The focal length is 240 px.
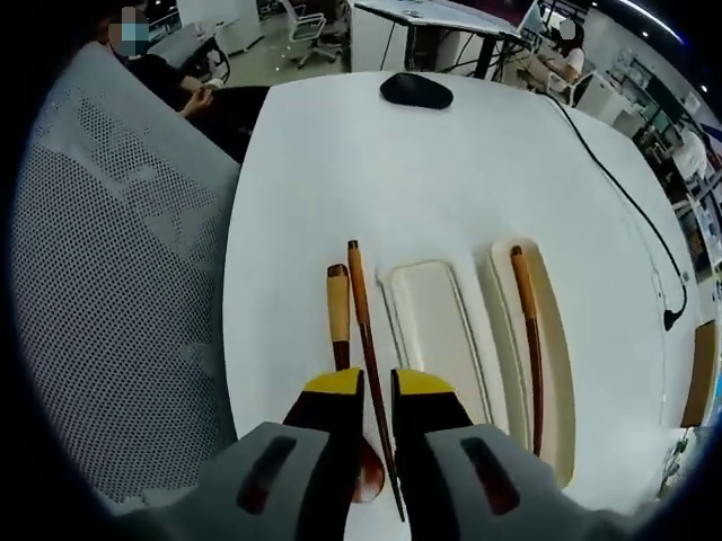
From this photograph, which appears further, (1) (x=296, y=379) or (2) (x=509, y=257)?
(2) (x=509, y=257)

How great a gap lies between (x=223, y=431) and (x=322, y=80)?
0.48 m

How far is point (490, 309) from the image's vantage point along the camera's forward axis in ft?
0.53

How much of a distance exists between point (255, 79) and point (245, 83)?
12.1 cm

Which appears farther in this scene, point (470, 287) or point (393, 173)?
point (393, 173)

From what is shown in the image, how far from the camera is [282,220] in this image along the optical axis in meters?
0.19

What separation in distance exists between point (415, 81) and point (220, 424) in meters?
0.45

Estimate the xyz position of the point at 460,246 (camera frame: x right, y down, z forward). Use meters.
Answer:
(0.071, -0.014, 0.184)

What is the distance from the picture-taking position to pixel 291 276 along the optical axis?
172 millimetres

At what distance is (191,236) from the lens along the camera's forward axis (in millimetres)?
170

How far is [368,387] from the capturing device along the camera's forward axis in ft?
0.47

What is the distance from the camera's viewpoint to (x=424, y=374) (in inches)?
3.77

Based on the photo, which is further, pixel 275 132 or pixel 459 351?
pixel 275 132

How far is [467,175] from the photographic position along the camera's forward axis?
0.707ft

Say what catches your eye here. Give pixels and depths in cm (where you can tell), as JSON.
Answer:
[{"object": "white table", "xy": [474, 169], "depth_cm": 21.9}, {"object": "grey mesh chair", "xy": [113, 282]}, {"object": "black cable", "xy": [627, 195]}, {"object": "wooden spoon", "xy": [339, 310], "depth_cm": 15.8}, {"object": "black mouse", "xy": [415, 90], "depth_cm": 25.2}]

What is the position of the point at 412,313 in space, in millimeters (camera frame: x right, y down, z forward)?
(27, 35, 162)

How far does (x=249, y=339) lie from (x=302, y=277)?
2.47 inches

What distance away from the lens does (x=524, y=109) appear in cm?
29.2
